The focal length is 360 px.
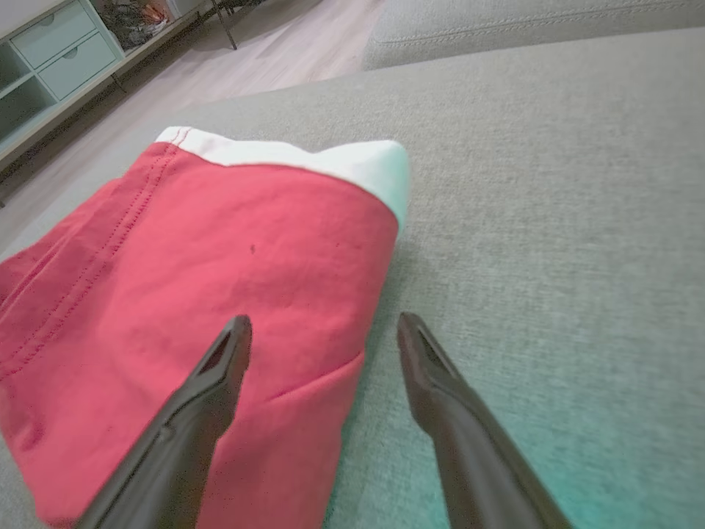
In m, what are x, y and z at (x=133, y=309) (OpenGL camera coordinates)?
(-0.079, -0.016, -0.122)

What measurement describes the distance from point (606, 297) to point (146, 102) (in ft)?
7.17

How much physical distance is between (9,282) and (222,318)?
97 millimetres

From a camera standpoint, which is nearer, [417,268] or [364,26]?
[417,268]

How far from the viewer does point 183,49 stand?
2.27 metres

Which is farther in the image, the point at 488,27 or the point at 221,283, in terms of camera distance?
the point at 488,27

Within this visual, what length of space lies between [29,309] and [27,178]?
84.58 inches

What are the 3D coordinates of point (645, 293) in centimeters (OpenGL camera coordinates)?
(9.1, -0.9, -11.8)

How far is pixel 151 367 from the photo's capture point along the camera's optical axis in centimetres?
10.8

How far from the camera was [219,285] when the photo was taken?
0.379 ft

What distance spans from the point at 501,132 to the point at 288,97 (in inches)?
8.02

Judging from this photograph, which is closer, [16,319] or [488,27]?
[16,319]

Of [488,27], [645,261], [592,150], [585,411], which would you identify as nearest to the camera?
[585,411]

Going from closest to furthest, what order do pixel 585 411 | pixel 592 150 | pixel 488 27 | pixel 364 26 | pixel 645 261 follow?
pixel 585 411, pixel 645 261, pixel 592 150, pixel 488 27, pixel 364 26

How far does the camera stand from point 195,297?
0.12 metres

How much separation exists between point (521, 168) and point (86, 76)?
2.30m

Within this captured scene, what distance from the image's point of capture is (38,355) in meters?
0.12

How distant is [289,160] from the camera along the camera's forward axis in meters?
0.14

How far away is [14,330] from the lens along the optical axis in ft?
0.39

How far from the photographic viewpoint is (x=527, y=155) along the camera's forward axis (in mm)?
175

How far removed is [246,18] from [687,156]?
2746 mm

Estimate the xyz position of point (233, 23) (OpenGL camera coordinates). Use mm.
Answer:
(-752, 1528, -2321)

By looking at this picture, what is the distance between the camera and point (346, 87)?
11.79 inches
